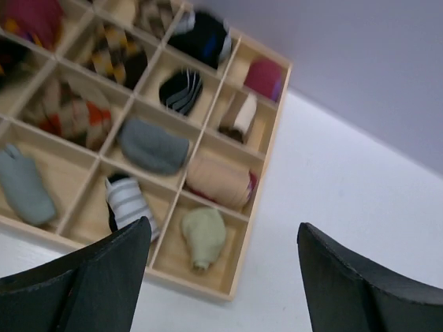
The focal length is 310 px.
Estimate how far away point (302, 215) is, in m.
0.544
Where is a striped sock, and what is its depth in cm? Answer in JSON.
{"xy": [129, 207], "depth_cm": 38.4}
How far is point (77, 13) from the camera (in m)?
0.451
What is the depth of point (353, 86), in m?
0.588
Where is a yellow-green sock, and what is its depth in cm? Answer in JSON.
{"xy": [203, 233], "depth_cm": 41.4}
